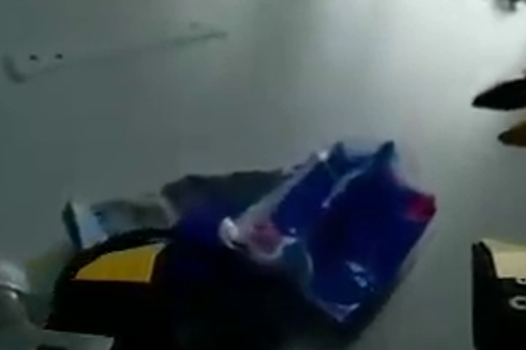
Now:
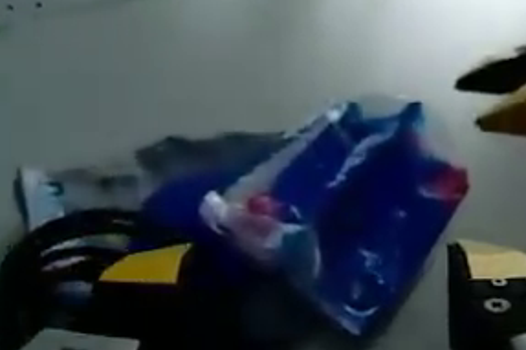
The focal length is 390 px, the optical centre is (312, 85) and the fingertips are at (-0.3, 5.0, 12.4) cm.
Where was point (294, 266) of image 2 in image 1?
[293, 273]
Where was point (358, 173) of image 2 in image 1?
[341, 200]
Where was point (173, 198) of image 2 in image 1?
[196, 223]
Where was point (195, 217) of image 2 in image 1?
[214, 237]
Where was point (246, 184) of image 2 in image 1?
[253, 211]
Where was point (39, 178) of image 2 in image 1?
[86, 209]
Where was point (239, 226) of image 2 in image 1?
[249, 242]
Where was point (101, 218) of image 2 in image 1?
[134, 239]
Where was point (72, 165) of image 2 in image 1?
[110, 198]
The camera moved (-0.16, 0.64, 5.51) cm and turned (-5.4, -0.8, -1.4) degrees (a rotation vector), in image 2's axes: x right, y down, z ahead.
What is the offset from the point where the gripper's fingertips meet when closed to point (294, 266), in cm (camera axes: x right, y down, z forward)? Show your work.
In image 1: (293, 273)
Lens distortion: too large to triangulate
Depth by eye ≈ 15.3 cm
Right of the camera ≈ -0.8 cm
Down from the camera ≈ 7.7 cm
From the fingertips = (right, down, depth) − fingertips = (-0.8, 7.7, 15.3) − (-0.3, 5.0, 12.4) = (-0.5, 2.7, 2.9) cm
Between the fingers? no
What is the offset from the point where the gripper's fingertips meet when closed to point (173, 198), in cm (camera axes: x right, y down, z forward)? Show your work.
In image 1: (196, 223)
Lens distortion: large, but it has little effect on this depth
Without the rotation = (196, 223) rotated by (5.4, 0.8, 1.4) degrees = (202, 180)
Disparity in x = 202 − 173 = 29 px
Pixels from centre = 202 − 312 = -110 px
Depth = (focal length × move right − pixels from centre × move ahead) ÷ disparity = (390 × (-0.16) − (-110) × 5.51) ÷ 29 = (-62.4 − (-606.1)) ÷ 29 = 543.7 ÷ 29 = 18.7 cm
Right of the camera ≈ -7.3 cm
Down from the camera ≈ 5.9 cm
From the fingertips = (right, down, depth) − fingertips = (-7.3, 5.9, 18.7) − (-0.3, 5.0, 12.4) = (-7.0, 0.9, 6.3) cm
Between the fingers? no
